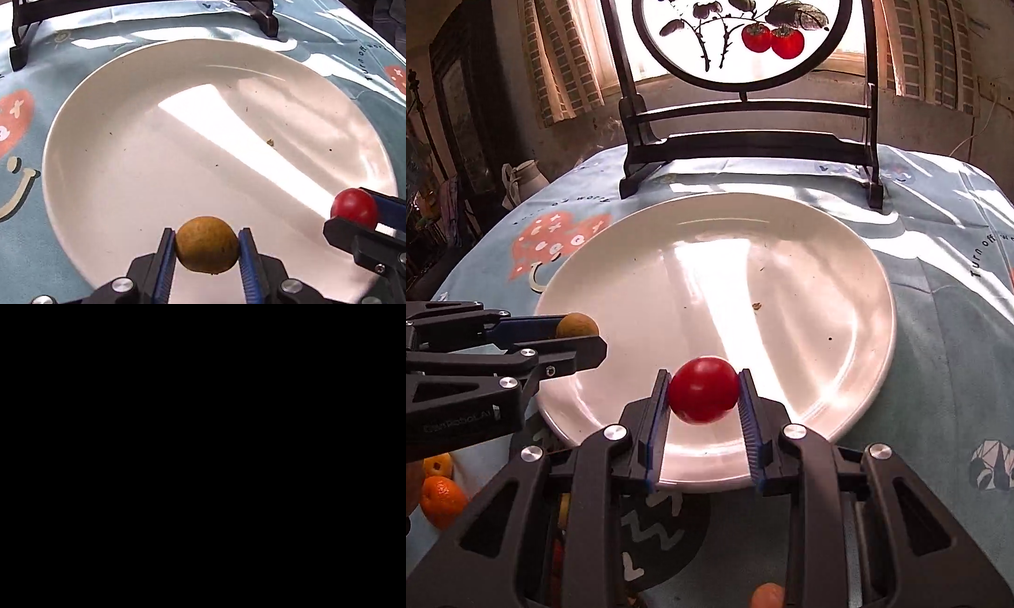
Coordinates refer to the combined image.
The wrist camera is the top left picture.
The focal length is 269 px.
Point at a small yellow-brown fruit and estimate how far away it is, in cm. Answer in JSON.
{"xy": [206, 251], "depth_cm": 10.6}
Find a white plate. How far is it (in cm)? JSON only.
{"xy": [162, 117], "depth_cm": 21.3}
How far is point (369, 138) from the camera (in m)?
0.201
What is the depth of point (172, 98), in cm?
22.7
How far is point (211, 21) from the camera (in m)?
0.330
